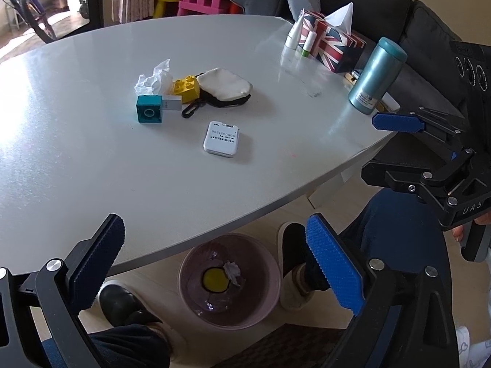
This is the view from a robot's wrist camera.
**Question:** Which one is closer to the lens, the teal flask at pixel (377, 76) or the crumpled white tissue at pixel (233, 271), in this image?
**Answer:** the teal flask

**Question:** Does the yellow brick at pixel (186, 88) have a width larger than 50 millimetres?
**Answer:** nope

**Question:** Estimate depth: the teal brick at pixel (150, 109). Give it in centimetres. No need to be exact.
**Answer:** approx. 27 centimetres

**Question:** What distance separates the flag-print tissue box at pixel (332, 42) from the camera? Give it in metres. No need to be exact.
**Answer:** approx. 0.43 metres

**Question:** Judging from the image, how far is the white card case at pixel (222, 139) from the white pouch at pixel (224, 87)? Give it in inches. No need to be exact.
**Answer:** approx. 4 inches

